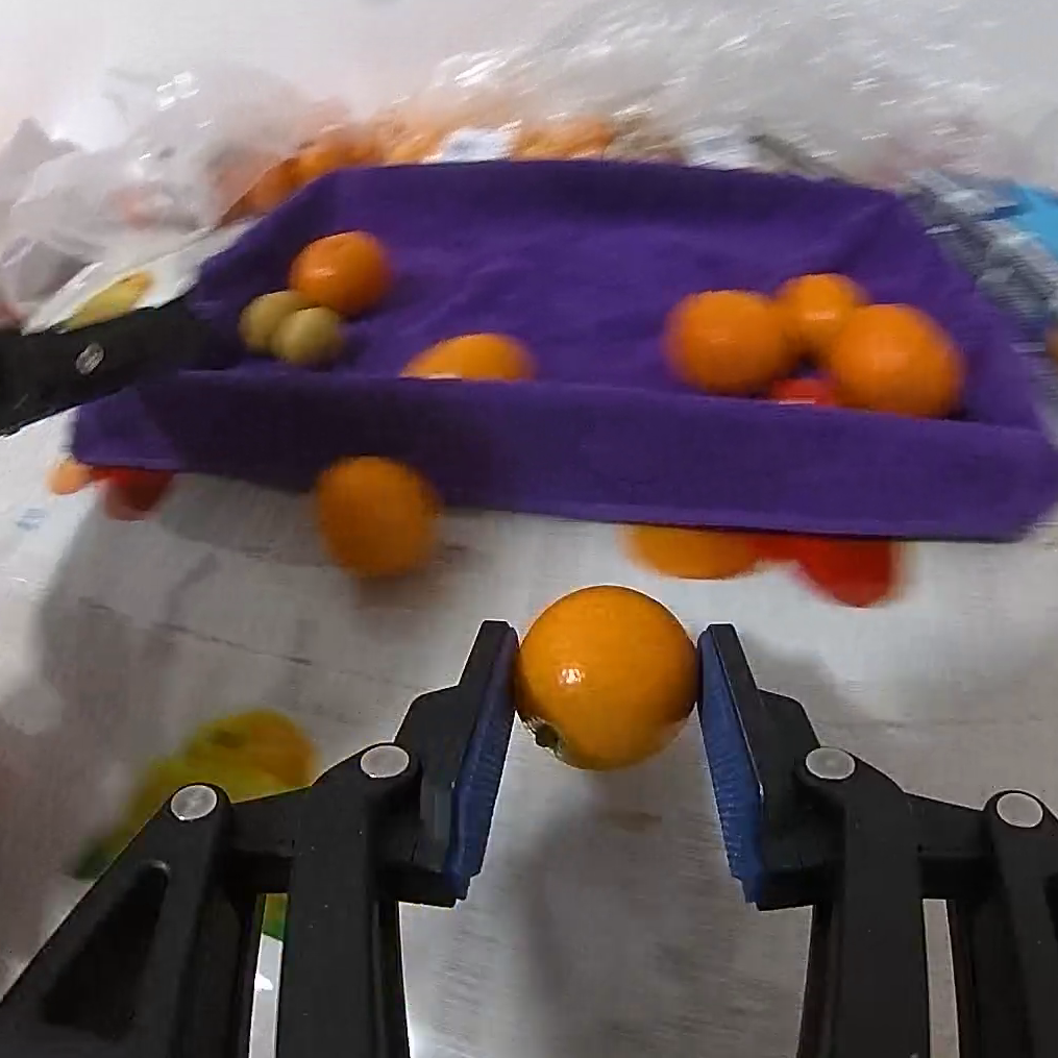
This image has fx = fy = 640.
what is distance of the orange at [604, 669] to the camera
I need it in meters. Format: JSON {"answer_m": 0.104}
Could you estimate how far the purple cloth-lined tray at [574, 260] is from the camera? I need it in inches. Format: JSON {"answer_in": 11.6}
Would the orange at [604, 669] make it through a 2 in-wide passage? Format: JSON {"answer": true}
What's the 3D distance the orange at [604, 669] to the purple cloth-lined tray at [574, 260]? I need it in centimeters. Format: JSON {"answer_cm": 23.5}
